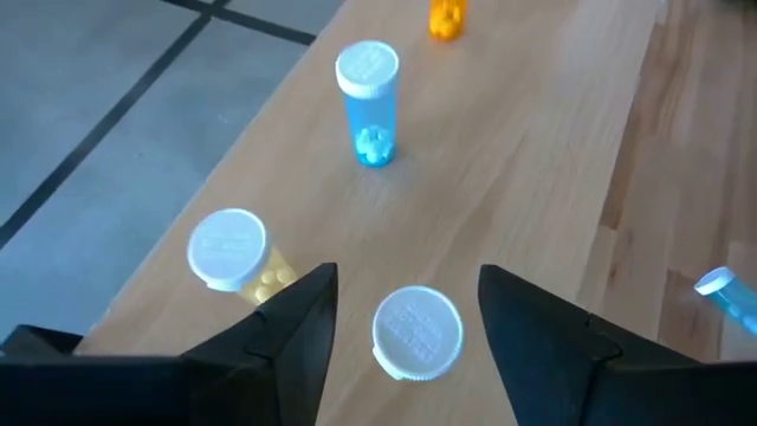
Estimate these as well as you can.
When rendering a z-buffer whose values increase with distance from the camera, which has the larger value, the white-capped bottle near [416, 334] or the light blue bottle near [369, 101]?
the light blue bottle

On a mirror-reversed display of this view, which side of the light blue bottle near [369, 101] would the pale yellow bottle near [234, 253] show up on, right or left?
right

If the items were listed from top to bottom as they appear in the image, would the light blue bottle near [369, 101] come before the pale yellow bottle near [234, 253]?
yes

To crop away whatever lies beyond the pale yellow bottle near [234, 253], on the side opposite the white-capped bottle near [416, 334], which edge of the image would you trim, right or left?
left

Reading the photo row by row from the bottom, which of the white-capped bottle near [416, 334] or the pale yellow bottle near [234, 253] would you reach first?
the white-capped bottle

Would it be a mistake to say the white-capped bottle near [416, 334] is farther from the camera than the light blue bottle near [369, 101]?
yes

